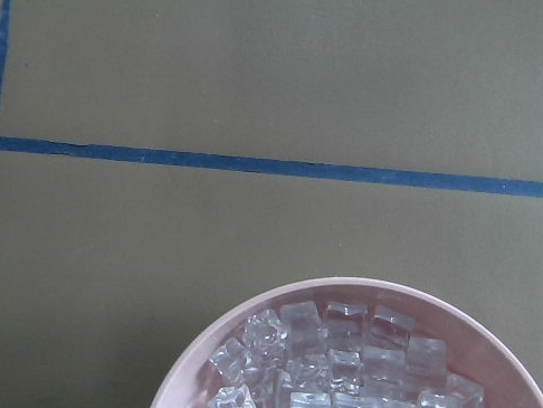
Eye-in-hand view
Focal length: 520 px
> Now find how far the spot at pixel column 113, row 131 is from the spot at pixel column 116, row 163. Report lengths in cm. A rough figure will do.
That's roughly 2 centimetres.
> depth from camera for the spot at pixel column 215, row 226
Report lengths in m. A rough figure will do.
Looks like 0.35 metres.
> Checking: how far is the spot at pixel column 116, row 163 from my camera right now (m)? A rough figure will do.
0.36 metres or so.
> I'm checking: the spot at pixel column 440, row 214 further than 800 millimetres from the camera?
no
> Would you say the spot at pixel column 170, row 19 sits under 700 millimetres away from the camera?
yes
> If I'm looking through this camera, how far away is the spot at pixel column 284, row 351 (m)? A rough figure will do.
Approximately 0.29 metres.
